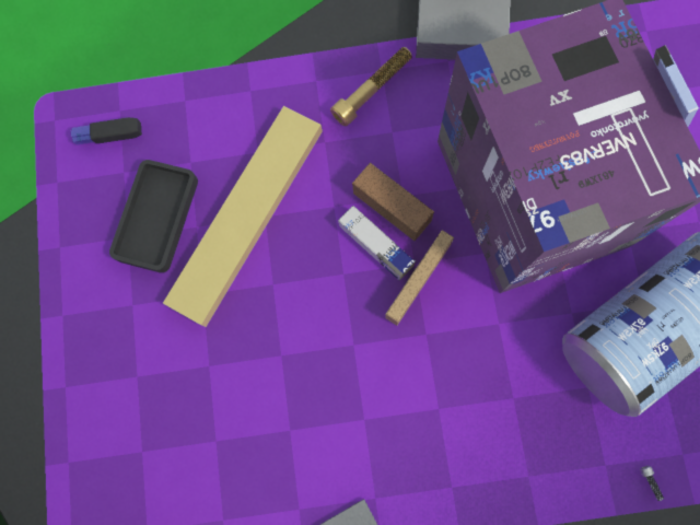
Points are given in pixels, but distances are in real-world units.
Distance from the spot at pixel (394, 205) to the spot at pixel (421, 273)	2.1 inches
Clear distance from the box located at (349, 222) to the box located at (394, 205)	0.4 inches
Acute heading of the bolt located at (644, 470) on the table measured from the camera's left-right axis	68°
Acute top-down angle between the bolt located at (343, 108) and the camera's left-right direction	45°
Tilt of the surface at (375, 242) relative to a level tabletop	1°
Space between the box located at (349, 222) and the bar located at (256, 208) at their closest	1.9 inches
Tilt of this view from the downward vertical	13°
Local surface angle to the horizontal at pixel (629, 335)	22°
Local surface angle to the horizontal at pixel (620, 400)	89°
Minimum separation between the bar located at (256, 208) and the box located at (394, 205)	1.8 inches
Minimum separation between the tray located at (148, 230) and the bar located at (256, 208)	0.6 inches
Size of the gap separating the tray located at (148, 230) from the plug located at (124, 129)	1.0 inches
